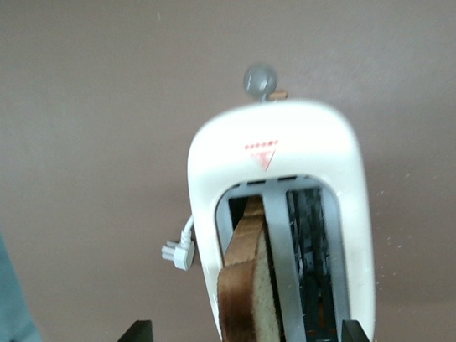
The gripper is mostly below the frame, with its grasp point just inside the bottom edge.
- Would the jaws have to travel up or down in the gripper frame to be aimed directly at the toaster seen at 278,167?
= up
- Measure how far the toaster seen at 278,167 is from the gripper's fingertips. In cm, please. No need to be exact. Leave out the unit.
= 10
